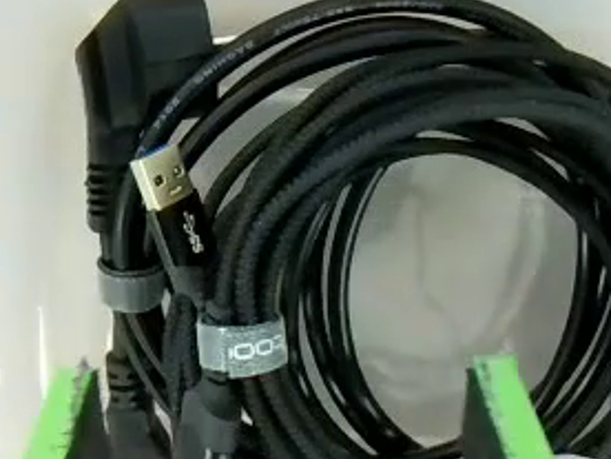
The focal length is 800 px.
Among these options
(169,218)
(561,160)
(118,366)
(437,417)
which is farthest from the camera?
(437,417)

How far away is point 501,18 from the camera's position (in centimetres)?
20.0

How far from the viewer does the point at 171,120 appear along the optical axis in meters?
0.197

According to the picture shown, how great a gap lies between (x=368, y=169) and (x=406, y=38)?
0.125 ft

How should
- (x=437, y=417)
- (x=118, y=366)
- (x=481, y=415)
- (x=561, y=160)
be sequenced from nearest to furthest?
(x=481, y=415) < (x=561, y=160) < (x=118, y=366) < (x=437, y=417)

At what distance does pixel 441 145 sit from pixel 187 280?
7.6 cm

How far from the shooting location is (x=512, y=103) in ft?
0.641

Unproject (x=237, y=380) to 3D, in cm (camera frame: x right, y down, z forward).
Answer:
(-1.7, 3.8, 19.8)

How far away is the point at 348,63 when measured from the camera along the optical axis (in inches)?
7.82

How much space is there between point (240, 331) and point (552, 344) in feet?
0.403

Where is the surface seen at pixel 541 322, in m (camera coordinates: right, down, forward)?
(0.079, 0.031, 0.261)

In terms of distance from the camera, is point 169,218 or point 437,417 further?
point 437,417

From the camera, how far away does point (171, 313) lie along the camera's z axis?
0.211 metres

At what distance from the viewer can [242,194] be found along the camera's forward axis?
0.195 m

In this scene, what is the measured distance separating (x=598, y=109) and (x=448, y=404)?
114 mm

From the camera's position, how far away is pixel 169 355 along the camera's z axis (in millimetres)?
213

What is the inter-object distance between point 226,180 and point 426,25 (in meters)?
0.064

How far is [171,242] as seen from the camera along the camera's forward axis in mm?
194

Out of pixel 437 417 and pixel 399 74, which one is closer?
pixel 399 74

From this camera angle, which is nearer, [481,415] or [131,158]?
[481,415]

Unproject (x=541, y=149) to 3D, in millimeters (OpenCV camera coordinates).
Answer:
(66, -22, 216)

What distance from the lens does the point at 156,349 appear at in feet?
0.726

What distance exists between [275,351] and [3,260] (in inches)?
3.42
